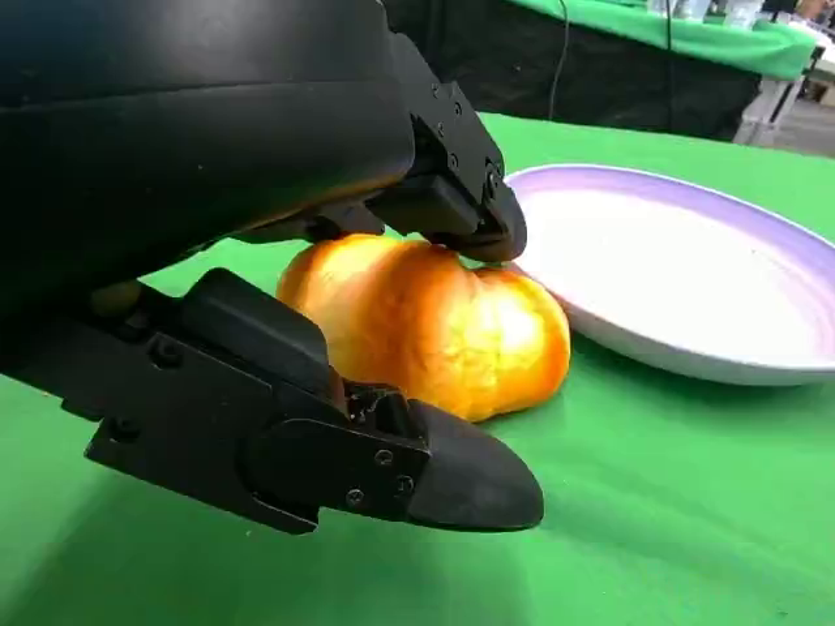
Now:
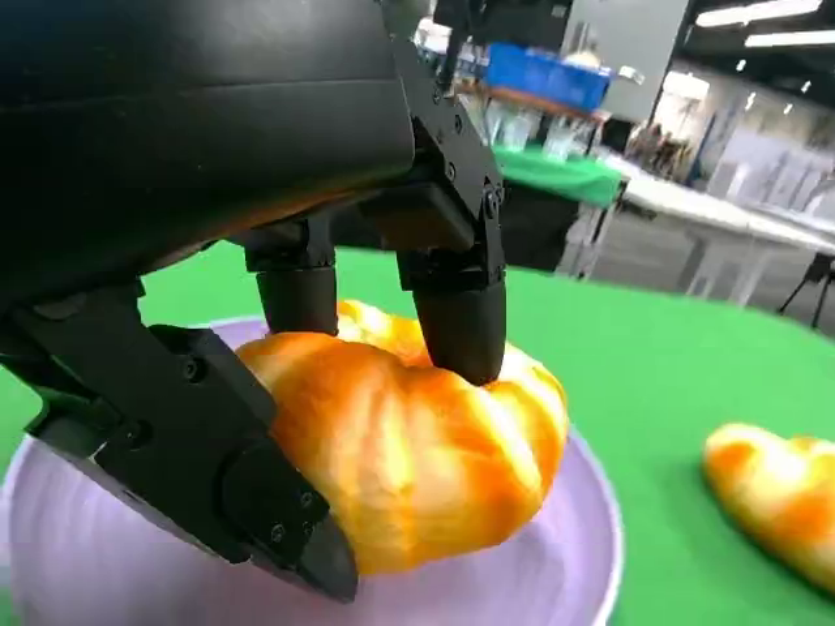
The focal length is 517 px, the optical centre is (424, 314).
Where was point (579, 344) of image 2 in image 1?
[799, 202]
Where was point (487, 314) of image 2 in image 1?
moved
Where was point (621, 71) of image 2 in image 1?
out of view
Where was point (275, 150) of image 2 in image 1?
on the gripper
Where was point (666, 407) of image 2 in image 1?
out of view
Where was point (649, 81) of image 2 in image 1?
out of view
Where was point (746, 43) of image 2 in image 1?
out of view
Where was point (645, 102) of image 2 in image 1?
out of view
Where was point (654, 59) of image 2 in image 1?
out of view
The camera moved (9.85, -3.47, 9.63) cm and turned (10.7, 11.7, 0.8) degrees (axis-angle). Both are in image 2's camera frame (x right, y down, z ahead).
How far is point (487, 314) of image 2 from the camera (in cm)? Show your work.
Match in image 1: it moved, so can't triangulate
Depth by eye: about 13.5 cm
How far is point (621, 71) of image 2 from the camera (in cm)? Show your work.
Match in image 1: out of view, so can't triangulate
Depth by eye: about 100.6 cm
